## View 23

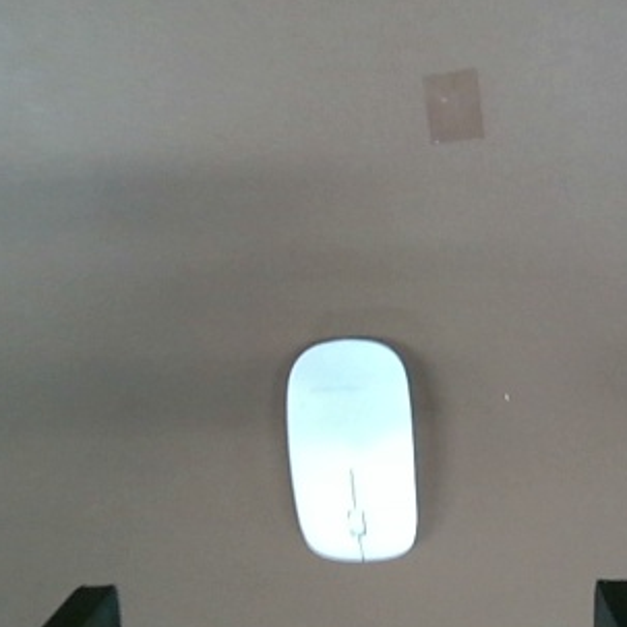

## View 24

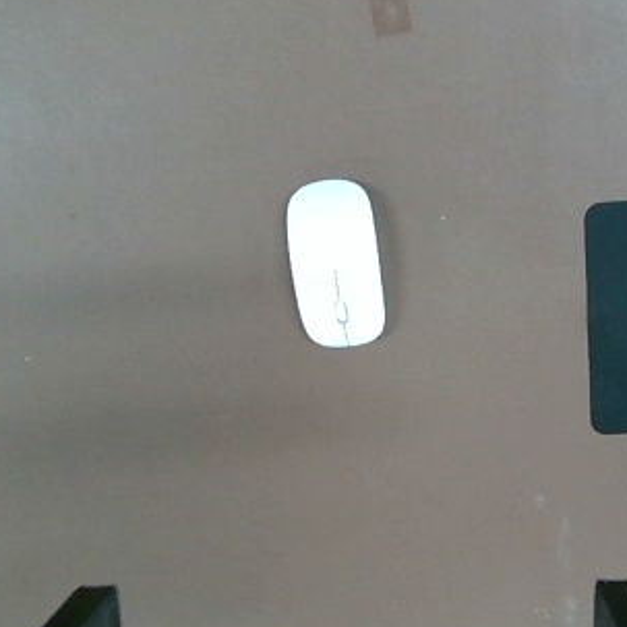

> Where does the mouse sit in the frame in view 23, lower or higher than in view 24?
lower
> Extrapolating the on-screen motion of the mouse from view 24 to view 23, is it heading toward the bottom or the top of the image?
the bottom
